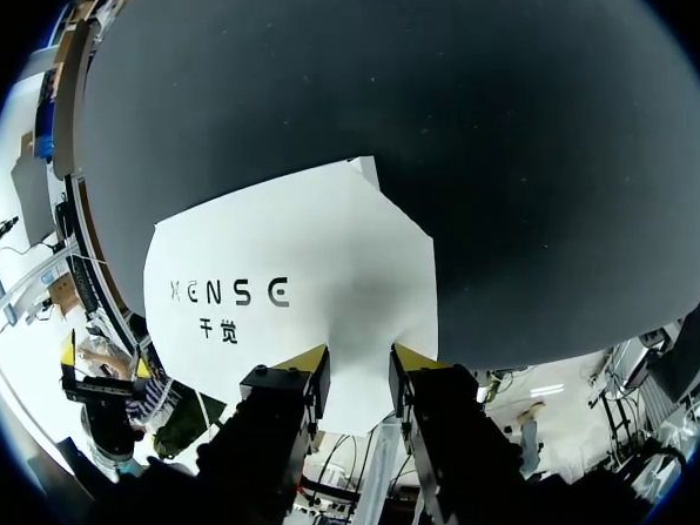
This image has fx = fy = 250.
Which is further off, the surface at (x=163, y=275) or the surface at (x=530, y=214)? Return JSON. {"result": "surface at (x=163, y=275)"}
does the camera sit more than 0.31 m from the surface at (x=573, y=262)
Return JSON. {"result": false}
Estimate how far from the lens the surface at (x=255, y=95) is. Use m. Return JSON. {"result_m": 0.145}
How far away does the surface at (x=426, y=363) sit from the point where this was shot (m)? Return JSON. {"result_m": 0.090}
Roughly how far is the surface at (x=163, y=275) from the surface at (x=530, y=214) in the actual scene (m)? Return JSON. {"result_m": 0.269}
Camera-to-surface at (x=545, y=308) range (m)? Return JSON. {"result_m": 0.146}
